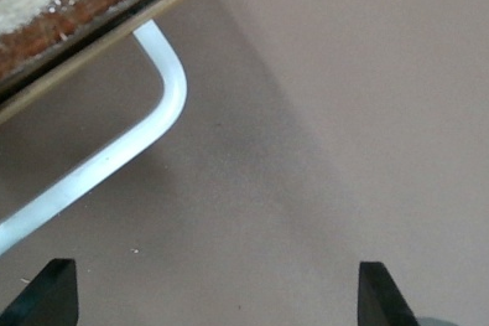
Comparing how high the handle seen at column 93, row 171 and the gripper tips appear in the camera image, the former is higher.
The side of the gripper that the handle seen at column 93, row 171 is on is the left.
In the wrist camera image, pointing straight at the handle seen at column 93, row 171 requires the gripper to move up.
